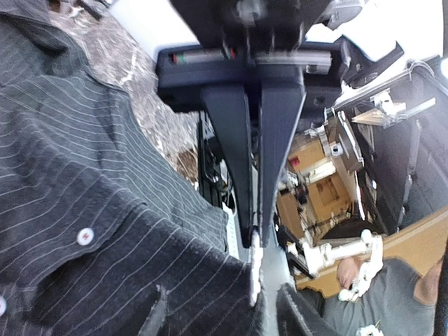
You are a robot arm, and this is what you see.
> Relative to where the hand is now, is the brooch at (x=257, y=276) left or right? Answer in a sentence.
Pretty sure it's right.
> What's the camera depth reading for the brooch at (x=257, y=276)? No need to be exact. Tell me briefly.
Around 11 centimeters.
